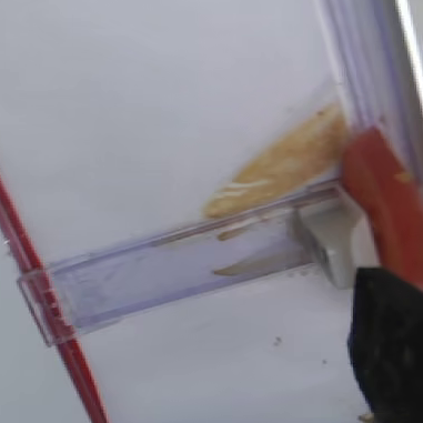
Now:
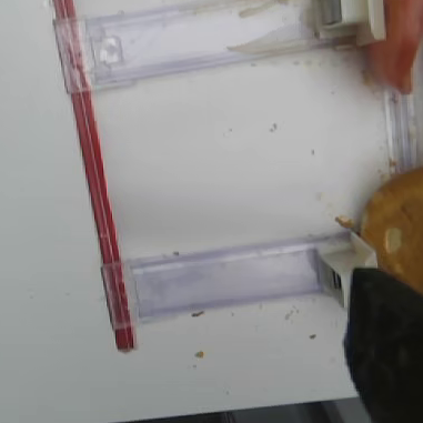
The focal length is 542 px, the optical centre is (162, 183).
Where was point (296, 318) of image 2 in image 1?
out of view
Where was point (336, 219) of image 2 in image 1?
[359, 417]
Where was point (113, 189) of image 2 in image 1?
[117, 420]
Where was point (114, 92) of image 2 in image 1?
[98, 332]
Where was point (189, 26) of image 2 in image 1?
[166, 257]
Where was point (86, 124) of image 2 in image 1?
[75, 365]
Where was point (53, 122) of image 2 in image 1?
[40, 368]
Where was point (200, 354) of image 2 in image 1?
out of view
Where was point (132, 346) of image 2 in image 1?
out of view
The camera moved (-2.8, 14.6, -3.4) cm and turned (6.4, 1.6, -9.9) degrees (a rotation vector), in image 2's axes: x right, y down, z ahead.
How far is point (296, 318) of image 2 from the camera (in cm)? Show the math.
Match in image 1: out of view, so can't triangulate
Depth by eye ~ 31.5 cm
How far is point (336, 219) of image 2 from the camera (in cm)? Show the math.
Match in image 1: (359, 417)
Lens distortion: small
With the camera's turn undone = (359, 417) rotated by (-6.4, -1.6, 9.9) degrees = (303, 522)
Disparity in y = 522 - 219 = 303 px
Pixels from centre = 522 - 183 = 339 px
Depth = (focal length * move down - pixels from centre * move ahead) / disparity = (542 * 14.6 - 339 * (-3.4)) / 303 = (7913.2 - (-1152.6)) / 303 = 9065.8 / 303 = 29.9 cm
